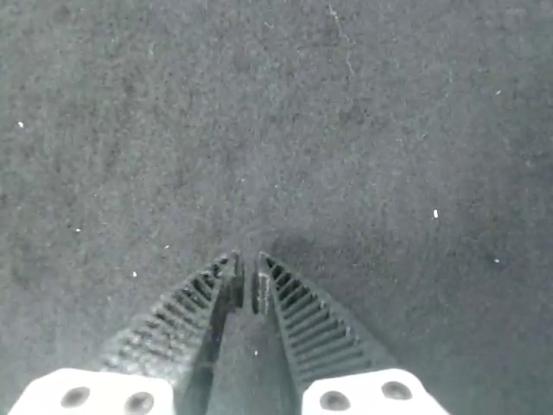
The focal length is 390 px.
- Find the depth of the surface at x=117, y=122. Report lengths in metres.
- about 0.147 m
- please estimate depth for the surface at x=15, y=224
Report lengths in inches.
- about 5.8 in
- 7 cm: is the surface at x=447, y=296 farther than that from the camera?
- yes
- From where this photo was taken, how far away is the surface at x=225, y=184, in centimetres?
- about 14.3 cm
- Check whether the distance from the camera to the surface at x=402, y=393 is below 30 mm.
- no
